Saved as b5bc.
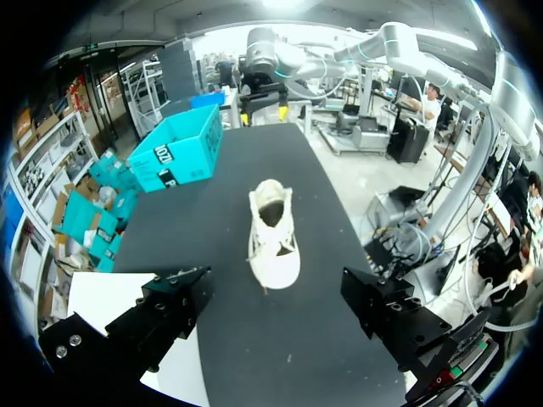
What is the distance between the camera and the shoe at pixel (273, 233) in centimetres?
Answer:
31.5 cm
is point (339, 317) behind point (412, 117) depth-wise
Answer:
no
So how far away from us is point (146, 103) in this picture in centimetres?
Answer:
248.1 cm
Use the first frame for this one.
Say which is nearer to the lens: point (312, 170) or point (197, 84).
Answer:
point (312, 170)
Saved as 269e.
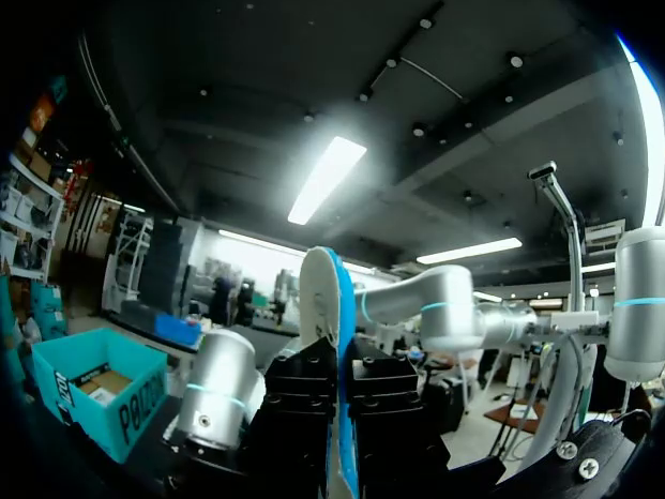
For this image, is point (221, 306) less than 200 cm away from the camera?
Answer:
no
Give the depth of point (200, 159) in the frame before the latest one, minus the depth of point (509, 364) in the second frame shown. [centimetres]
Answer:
-213.5 cm
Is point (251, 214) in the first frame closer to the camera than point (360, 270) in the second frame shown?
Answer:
yes
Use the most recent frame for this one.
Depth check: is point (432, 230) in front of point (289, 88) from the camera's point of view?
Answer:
no
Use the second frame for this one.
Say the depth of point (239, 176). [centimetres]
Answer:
338.6 cm
